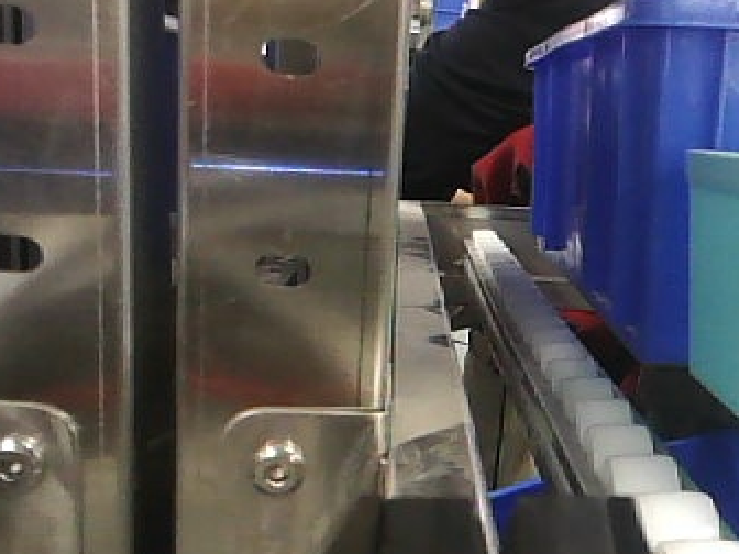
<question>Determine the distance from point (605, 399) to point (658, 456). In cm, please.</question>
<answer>7.8 centimeters</answer>
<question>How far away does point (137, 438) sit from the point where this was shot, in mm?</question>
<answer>266 millimeters</answer>
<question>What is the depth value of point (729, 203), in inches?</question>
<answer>17.1 inches</answer>
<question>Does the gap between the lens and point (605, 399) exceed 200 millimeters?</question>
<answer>yes</answer>
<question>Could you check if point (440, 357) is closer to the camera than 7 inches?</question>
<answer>no</answer>
